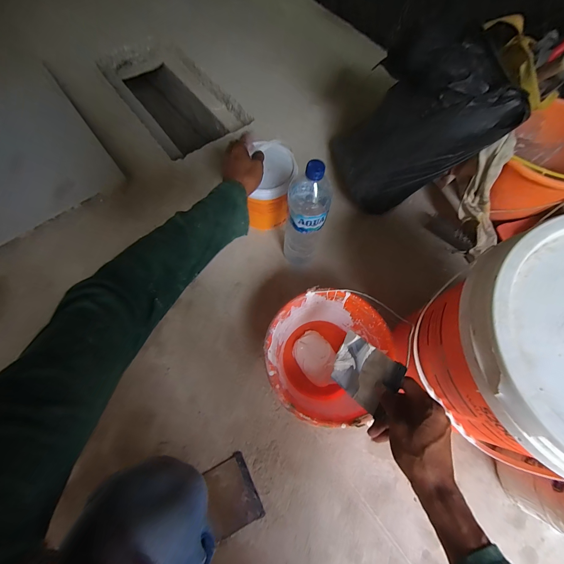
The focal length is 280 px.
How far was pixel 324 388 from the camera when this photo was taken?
0.628m

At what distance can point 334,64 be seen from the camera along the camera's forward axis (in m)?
1.030

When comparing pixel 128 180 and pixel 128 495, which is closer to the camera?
pixel 128 495

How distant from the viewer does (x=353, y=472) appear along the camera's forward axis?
1.894 feet

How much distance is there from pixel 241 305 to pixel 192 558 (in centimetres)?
50.1

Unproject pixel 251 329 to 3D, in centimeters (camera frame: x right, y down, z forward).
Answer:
(-7.5, 11.7, 69.1)

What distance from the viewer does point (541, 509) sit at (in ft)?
1.531

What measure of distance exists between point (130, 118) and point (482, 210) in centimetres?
112.1

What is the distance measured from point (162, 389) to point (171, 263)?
39.1cm

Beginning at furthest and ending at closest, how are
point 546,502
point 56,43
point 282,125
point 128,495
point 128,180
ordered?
point 56,43 → point 282,125 → point 128,180 → point 546,502 → point 128,495

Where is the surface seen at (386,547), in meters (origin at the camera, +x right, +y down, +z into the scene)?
(0.201, 0.513, 0.539)

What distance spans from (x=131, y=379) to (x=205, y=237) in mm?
423

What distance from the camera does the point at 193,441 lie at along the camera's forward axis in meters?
0.585

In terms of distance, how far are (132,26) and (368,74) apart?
951 millimetres

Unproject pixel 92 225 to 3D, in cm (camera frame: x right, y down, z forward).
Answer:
(-53.9, -16.0, 79.2)

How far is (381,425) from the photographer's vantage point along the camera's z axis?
0.378 m

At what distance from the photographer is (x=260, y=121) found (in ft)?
3.008

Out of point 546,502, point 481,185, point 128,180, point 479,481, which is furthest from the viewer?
point 128,180

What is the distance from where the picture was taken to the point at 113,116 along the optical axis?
945 millimetres

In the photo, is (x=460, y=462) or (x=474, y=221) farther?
(x=474, y=221)

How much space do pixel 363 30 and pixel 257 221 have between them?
1.087 metres

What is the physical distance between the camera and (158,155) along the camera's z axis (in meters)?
0.859

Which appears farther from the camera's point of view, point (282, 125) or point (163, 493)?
point (282, 125)
